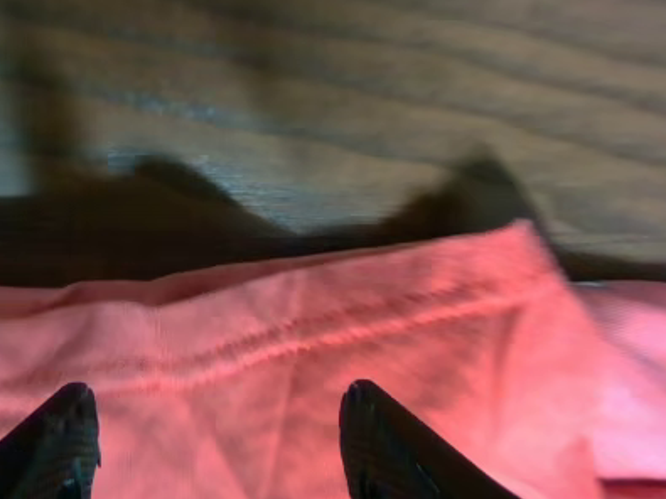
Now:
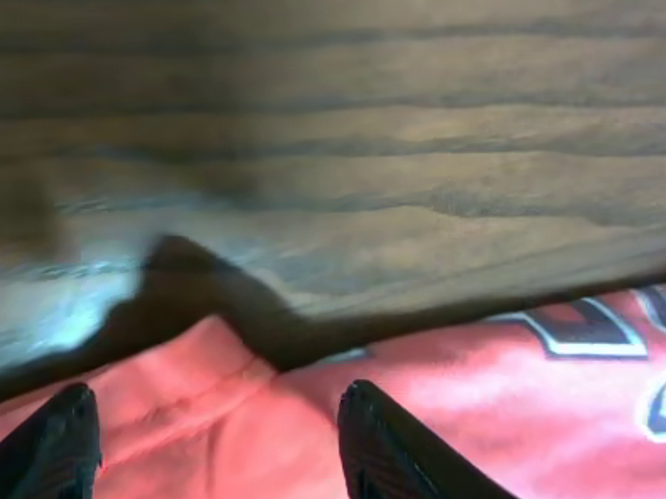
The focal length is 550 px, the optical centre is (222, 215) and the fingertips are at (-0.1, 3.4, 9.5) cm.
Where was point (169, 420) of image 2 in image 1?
[474, 297]
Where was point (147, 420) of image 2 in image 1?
[453, 293]
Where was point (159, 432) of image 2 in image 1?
[462, 305]
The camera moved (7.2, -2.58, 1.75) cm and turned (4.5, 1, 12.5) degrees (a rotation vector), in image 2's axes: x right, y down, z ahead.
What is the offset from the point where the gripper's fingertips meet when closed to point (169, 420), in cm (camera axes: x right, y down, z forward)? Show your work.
In image 1: (474, 297)
Lens distortion: small
With the camera's turn undone = (474, 297) rotated by (-4.5, -1, -12.5) degrees = (482, 285)
Disparity in x = 482 - 169 = 313 px
Pixels from centre = 482 - 222 = 260 px
Depth = (focal length * move right - pixels from centre * move ahead) / disparity = (550 * 7.2 - 260 * 1.75) / 313 = (3960 - 455) / 313 = 3505 / 313 = 11.2 cm
Right of the camera = (x - centre x) * depth / focal length = (169 - 222) * 11.2 / 550 = -1.1 cm
Down from the camera = (y - centre y) * depth / focal length = (420 - 215) * 11.2 / 550 = 4.2 cm
From the fingertips = (right, down, depth) - fingertips = (-1.1, 4.2, 11.2) - (-0.1, 3.4, 9.5) = (-1.0, 0.8, 1.7) cm
Is that point where the fingertips would close? maybe
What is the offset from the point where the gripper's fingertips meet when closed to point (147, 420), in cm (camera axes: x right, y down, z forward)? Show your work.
In image 1: (453, 293)
Lens distortion: small
With the camera's turn undone = (453, 293) rotated by (-4.5, -1, -12.5) degrees = (460, 285)
Disparity in x = 460 - 147 = 313 px
Pixels from centre = 460 - 222 = 238 px
Depth = (focal length * move right - pixels from centre * move ahead) / disparity = (550 * 7.2 - 238 * 1.75) / 313 = (3960 - 416.5) / 313 = 3543.5 / 313 = 11.3 cm
Right of the camera = (x - centre x) * depth / focal length = (147 - 222) * 11.3 / 550 = -1.5 cm
Down from the camera = (y - centre y) * depth / focal length = (420 - 215) * 11.3 / 550 = 4.2 cm
From the fingertips = (right, down, depth) - fingertips = (-1.5, 4.2, 11.3) - (-0.1, 3.4, 9.5) = (-1.4, 0.8, 1.8) cm
Is that point where the fingertips would close? maybe
